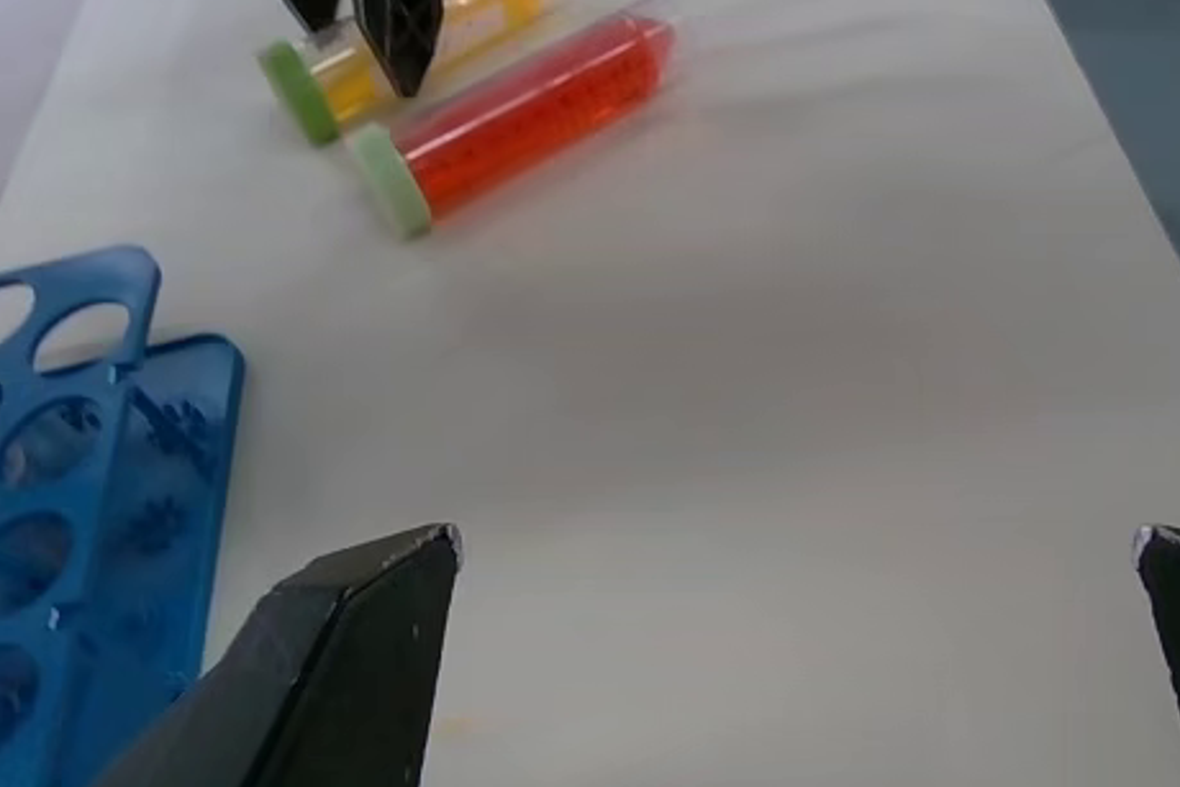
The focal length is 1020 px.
How long is the test tube at (504, 124) at its longest point? Answer in m.
=> 0.108 m.
How far is the test tube at (504, 124) from where the picture was taken? Answer in m.
=> 0.316 m.
